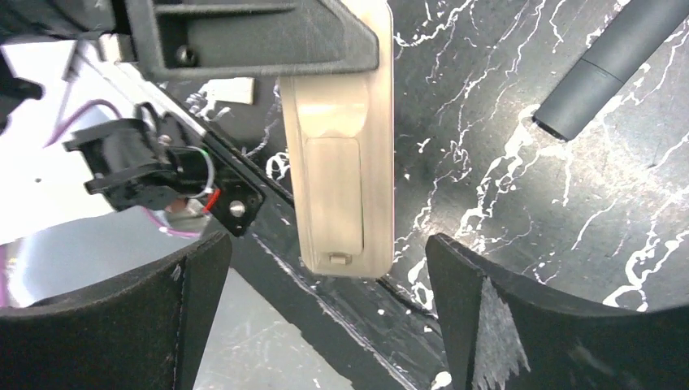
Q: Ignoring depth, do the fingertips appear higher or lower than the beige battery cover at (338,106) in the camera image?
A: lower
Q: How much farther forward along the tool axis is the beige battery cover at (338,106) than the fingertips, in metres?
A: 0.041 metres
